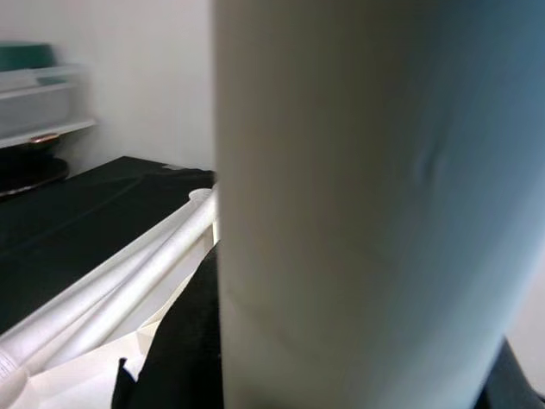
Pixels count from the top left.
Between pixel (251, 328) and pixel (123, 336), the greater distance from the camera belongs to pixel (123, 336).
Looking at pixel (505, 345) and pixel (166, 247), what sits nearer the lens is pixel (505, 345).
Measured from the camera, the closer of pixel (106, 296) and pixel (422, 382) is pixel (422, 382).
